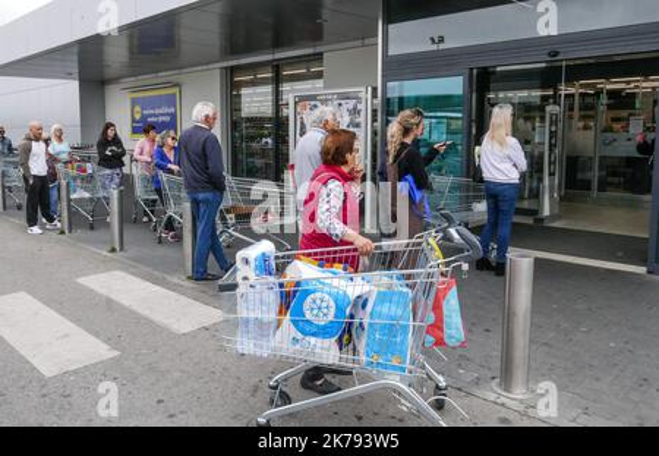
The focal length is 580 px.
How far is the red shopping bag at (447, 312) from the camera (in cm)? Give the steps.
Edge pixels: (444, 276), (444, 347)
True span ≈ 39.6 cm
Apparent span = 347 - 276 = 71 px
Depth = focal length · true span / apparent span = 580 · 39.6 / 71 = 323.5 cm
